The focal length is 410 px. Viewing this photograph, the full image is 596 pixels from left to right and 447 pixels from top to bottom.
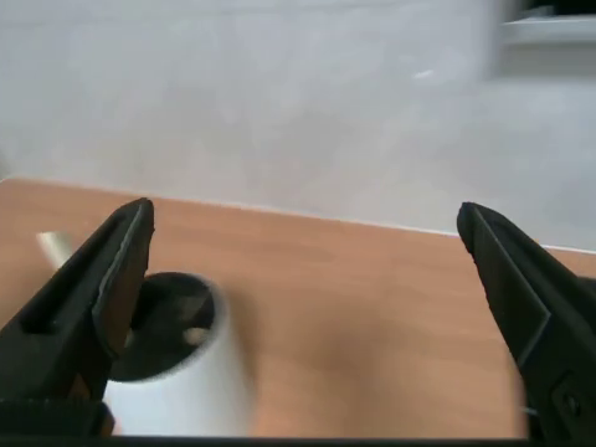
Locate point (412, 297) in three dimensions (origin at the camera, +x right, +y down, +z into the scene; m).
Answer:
(0.198, 0.129, 0.716)

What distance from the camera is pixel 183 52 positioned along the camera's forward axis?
749mm

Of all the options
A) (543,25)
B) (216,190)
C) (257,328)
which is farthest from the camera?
(216,190)

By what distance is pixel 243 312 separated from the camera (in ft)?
2.334

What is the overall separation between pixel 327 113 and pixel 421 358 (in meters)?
0.437

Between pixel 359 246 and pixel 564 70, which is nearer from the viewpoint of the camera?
pixel 564 70

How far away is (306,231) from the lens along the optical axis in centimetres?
84.8

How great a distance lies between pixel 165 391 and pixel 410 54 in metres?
0.581

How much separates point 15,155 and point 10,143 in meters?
0.036

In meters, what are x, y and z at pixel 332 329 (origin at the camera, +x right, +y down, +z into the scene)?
(0.055, 0.175, 0.669)

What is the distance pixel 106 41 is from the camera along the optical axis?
78.5 cm

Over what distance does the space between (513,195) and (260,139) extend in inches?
18.54

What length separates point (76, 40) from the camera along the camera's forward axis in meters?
0.805

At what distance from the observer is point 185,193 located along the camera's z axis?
94.5 centimetres

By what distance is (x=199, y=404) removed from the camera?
0.387 meters

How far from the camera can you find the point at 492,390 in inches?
22.24

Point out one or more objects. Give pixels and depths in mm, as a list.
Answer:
- holder (175, 354): 395 mm

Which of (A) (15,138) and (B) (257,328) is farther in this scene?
(A) (15,138)
